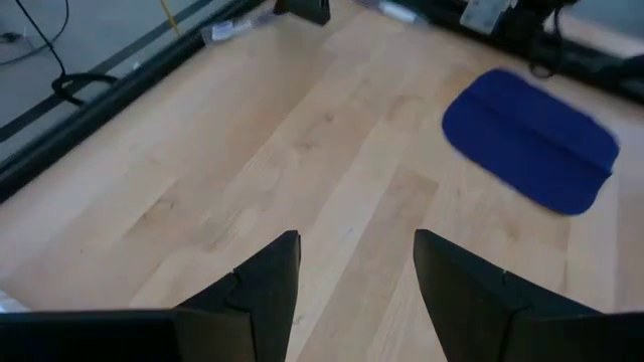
For the dark blue cloth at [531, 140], what's the left/right correction for the gripper? Answer: 9.6 inches right.
How much more forward travel do the fingers need to be level with the dark blue cloth? Answer: About 11.7 inches.
